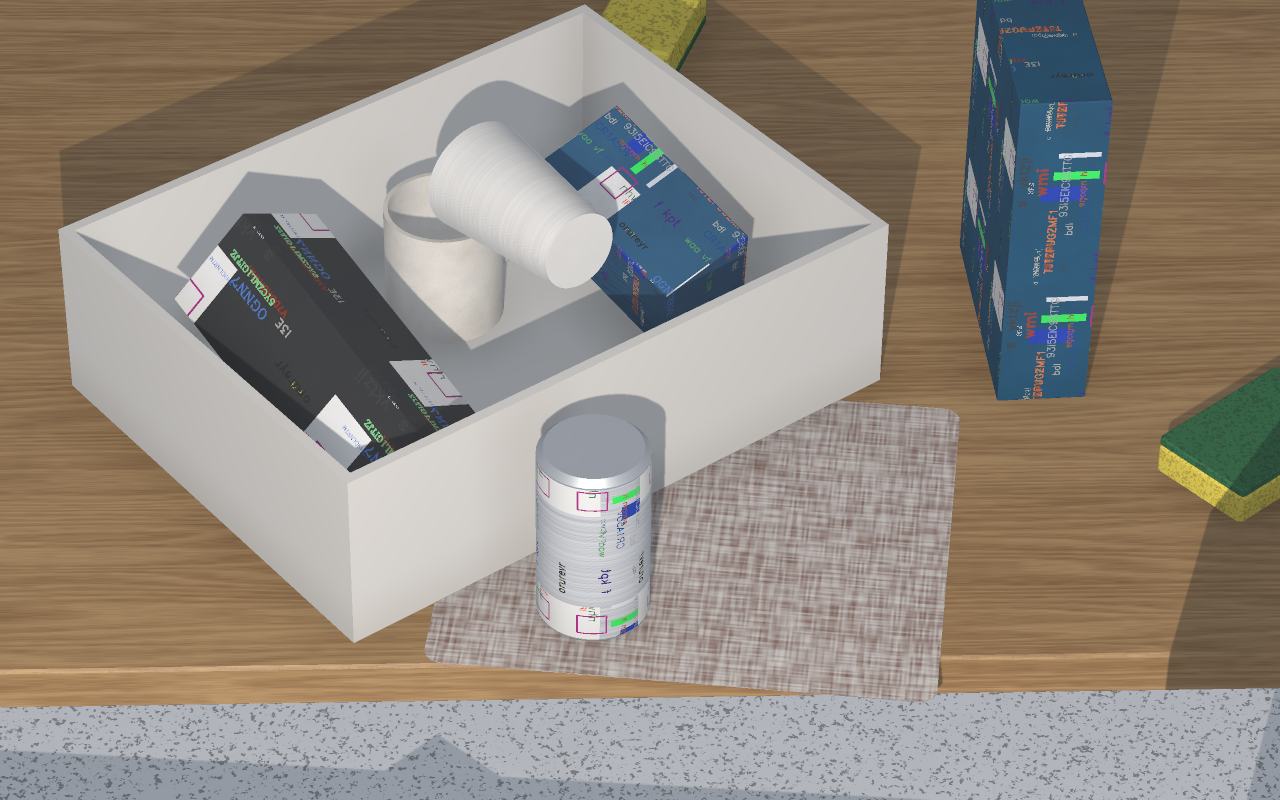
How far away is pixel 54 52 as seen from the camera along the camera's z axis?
9.861 feet

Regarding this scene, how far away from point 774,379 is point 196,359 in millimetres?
355

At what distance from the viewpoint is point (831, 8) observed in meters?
3.058

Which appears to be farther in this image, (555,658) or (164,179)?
(164,179)

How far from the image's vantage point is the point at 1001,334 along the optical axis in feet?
8.830

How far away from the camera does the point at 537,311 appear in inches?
109.52

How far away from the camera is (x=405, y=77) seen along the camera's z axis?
117.60 inches

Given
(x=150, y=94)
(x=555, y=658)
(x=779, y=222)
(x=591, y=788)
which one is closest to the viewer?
(x=555, y=658)

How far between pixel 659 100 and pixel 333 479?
441 millimetres

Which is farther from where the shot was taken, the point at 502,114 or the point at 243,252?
the point at 502,114

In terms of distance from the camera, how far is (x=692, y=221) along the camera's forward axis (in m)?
2.712

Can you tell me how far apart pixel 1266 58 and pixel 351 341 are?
77.8 cm

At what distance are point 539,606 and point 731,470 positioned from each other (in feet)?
0.588

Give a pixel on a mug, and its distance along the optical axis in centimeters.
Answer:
(437, 270), 271.9 centimeters

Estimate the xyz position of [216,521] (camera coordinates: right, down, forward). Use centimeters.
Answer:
(-25.2, 7.2, 262.4)

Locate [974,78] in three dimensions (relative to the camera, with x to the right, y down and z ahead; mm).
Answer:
(209, -201, 2750)

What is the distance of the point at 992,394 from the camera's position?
2.727 m

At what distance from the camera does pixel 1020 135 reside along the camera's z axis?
259.5cm

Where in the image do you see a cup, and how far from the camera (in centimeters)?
(518, 205), 263.8 centimeters
